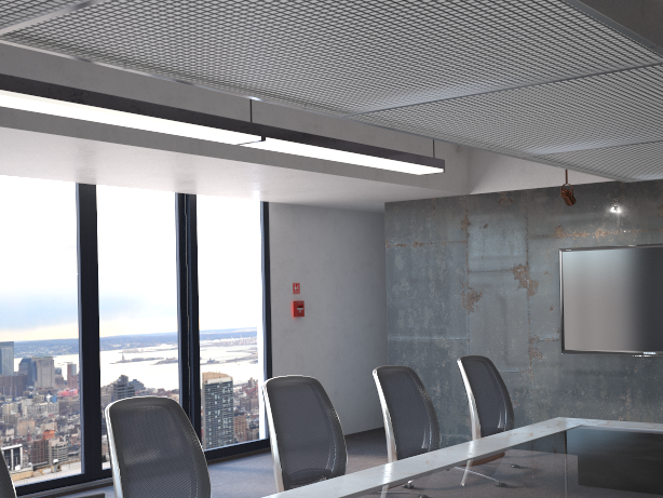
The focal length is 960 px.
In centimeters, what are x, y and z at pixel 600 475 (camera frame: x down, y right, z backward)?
(101, 120, -424)

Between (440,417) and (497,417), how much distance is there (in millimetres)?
3529

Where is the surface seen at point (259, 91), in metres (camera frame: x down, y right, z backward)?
(-0.57, -0.26, -3.48)

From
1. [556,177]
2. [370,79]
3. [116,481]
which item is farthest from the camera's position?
[556,177]

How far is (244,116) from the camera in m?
6.87

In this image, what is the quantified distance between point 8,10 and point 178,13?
430 millimetres

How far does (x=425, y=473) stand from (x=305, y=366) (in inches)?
233

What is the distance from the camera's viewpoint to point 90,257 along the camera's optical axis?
811 cm

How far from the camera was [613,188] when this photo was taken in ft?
28.2

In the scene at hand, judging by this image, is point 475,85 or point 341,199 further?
point 341,199

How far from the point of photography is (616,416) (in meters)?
8.52

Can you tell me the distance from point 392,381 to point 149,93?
2435 mm

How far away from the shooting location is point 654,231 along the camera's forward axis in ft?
27.4

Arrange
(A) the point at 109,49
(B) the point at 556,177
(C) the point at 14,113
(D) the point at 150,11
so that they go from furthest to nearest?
(B) the point at 556,177 → (C) the point at 14,113 → (A) the point at 109,49 → (D) the point at 150,11

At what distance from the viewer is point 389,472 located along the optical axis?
14.4 feet

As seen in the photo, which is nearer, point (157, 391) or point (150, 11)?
point (150, 11)

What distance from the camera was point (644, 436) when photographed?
210 inches

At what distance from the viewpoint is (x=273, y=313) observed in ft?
32.4

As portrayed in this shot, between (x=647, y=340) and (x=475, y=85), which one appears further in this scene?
(x=647, y=340)

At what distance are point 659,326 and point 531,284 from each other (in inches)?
50.5

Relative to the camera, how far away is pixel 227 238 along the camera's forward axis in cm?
942

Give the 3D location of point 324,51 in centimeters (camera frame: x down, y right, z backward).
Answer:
(-60, -2, -294)

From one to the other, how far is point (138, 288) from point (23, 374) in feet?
4.59
